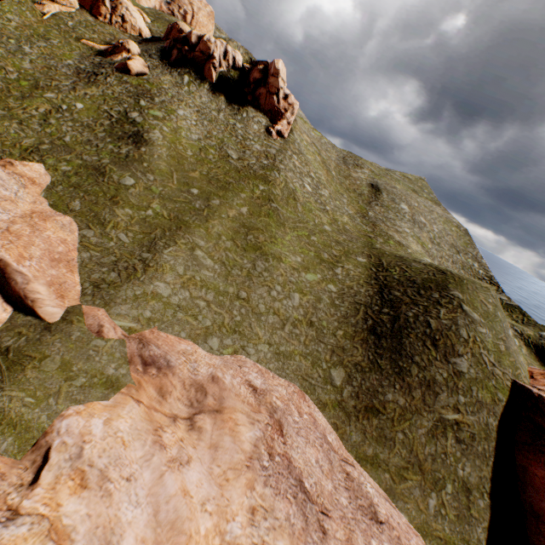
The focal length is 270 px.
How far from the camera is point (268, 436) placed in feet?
52.6

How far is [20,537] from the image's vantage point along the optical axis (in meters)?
9.91

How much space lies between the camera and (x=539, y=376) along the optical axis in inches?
1044

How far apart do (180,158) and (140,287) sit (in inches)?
763

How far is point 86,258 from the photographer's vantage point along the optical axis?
20.7 metres

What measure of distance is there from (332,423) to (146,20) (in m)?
80.4

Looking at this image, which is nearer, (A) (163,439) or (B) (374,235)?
(A) (163,439)

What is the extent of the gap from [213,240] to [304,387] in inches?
603

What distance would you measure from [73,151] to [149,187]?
878 cm

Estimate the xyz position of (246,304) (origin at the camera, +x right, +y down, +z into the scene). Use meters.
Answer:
(-2.21, 2.72, 23.20)

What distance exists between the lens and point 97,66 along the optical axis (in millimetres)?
38531

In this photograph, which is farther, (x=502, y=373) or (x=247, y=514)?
(x=502, y=373)

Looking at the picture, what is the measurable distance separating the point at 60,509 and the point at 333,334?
65.1 ft

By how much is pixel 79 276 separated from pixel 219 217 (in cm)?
1364

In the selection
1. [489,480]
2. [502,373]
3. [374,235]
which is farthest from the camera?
[374,235]

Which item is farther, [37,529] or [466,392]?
[466,392]

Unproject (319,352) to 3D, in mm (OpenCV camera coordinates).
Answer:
(3976, 6697, 22922)

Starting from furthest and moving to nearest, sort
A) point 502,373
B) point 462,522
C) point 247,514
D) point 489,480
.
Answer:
point 502,373, point 489,480, point 462,522, point 247,514

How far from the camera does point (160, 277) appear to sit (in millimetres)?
21281

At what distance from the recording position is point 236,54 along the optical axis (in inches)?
1769

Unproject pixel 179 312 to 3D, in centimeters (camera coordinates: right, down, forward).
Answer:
(-692, 294, 2022)

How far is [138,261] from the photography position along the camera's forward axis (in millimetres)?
21781

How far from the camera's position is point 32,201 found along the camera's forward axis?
22.2 meters
